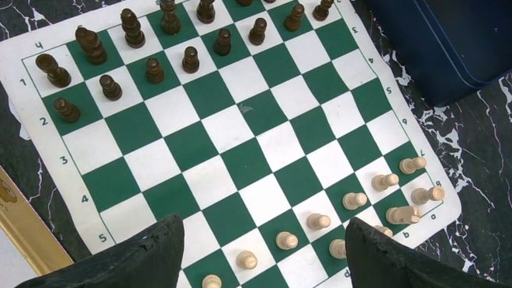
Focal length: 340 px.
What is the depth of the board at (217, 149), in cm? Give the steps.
Actual size ≈ 33.4 cm
Opposite edges: (76, 226), (383, 60)
Apparent size = √((383 − 76)² + (226 − 60)²) = 349 px
Depth = focal length × actual size ÷ apparent size = 340 × 33.4 ÷ 349 = 32.5 cm
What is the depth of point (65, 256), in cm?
26.2
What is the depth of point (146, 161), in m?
0.29
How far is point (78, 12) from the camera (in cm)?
29.7
